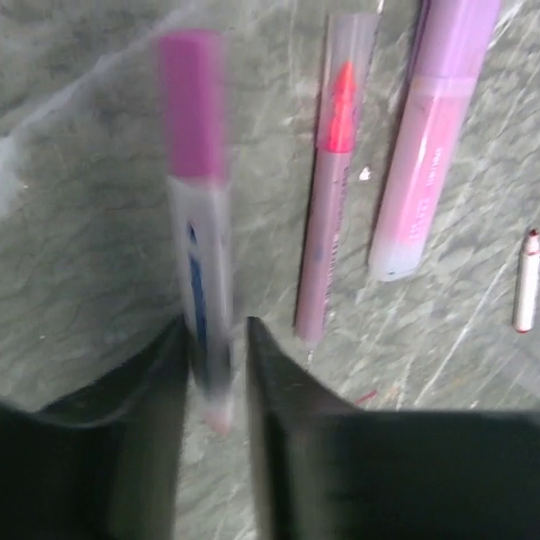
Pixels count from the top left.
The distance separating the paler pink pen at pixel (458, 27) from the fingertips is 119mm.
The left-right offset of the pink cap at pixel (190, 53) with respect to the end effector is 3mm left.
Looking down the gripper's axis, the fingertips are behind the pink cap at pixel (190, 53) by 10mm.
